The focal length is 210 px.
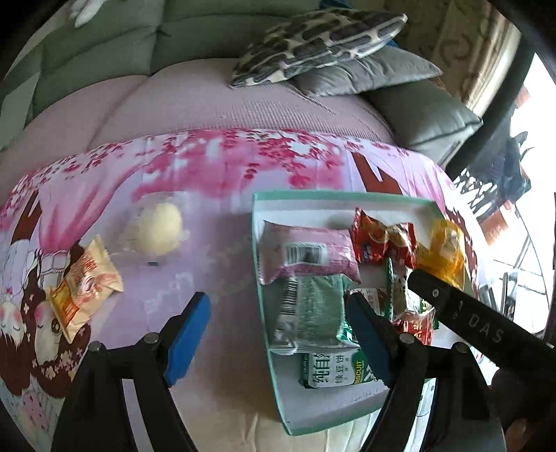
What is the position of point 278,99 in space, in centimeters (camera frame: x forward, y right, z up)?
(37.3, 0.3, 28.7)

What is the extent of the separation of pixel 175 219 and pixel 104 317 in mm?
130

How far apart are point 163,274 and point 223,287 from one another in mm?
62

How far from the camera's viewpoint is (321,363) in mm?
148

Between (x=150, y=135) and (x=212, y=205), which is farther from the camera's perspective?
(x=150, y=135)

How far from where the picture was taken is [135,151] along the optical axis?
0.259m

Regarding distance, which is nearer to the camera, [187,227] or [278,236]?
[278,236]

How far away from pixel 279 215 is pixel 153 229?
133 mm

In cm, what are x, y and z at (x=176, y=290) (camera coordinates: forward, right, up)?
(18.2, -9.5, -4.8)

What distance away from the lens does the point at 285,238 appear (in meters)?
0.185

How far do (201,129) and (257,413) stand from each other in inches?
15.31

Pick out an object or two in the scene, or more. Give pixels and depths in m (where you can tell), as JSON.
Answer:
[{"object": "pink packet", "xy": [309, 256], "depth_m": 0.181}, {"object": "teal-edged tray", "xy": [312, 410], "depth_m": 0.145}, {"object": "pink printed cloth", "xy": [215, 163], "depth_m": 0.264}, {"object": "orange-and-cream packet", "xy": [85, 283]}, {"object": "green packet", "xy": [315, 315], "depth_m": 0.149}, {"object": "pale round bun", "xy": [158, 229], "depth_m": 0.169}]

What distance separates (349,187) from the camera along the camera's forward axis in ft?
0.928

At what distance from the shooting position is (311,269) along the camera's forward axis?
0.186 m

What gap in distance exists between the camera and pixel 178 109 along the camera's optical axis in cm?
32.9

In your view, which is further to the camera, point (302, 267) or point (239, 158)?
point (239, 158)

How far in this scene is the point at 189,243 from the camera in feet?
0.678

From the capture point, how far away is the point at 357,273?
0.642 ft
